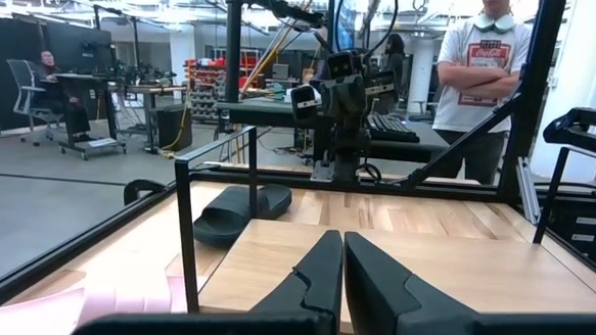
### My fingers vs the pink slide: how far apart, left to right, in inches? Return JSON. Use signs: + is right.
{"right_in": -9.0}

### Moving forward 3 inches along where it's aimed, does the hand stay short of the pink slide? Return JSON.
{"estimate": true}

